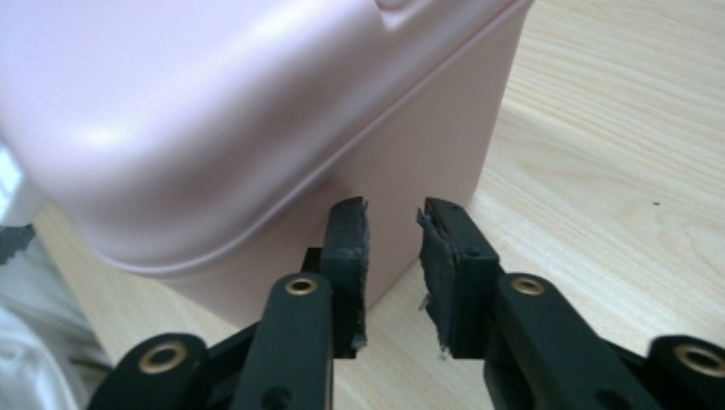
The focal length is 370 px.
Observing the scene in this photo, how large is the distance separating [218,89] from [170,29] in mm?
23

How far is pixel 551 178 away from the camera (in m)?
0.224

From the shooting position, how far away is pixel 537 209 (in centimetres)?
21.4

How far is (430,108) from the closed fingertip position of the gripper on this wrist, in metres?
0.038

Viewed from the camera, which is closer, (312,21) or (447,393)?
(312,21)

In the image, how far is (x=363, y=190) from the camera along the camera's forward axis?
9.5cm

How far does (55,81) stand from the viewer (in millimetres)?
75

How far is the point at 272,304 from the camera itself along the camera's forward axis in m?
0.063

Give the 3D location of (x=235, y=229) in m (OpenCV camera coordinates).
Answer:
(-0.027, 0.005, 0.080)

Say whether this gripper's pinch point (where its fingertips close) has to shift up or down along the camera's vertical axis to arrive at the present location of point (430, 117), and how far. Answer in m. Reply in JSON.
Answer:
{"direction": "up", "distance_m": 0.034}

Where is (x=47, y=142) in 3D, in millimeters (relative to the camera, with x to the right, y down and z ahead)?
(-57, -11, 67)

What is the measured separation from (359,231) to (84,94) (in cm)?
6.0

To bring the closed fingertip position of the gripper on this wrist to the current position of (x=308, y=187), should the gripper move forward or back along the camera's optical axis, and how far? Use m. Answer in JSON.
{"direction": "back", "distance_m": 0.024}

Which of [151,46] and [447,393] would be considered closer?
[151,46]

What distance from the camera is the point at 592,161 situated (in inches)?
8.97

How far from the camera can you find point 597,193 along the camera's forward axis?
215 millimetres

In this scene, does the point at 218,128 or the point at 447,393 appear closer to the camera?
the point at 218,128

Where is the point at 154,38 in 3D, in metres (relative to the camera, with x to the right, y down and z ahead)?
(-0.043, -0.035, 0.077)

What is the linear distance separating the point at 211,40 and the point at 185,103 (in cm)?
1.6

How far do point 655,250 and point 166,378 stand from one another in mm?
230

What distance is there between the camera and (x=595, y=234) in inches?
7.93

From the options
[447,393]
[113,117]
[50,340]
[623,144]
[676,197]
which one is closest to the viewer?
[113,117]

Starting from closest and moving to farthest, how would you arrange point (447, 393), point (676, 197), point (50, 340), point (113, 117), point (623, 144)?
1. point (113, 117)
2. point (447, 393)
3. point (676, 197)
4. point (623, 144)
5. point (50, 340)

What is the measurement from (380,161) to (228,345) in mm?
53

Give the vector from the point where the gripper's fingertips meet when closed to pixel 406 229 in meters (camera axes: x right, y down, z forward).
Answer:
(0.010, 0.004, 0.049)

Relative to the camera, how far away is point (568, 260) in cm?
19.5

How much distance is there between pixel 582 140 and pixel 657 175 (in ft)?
0.148
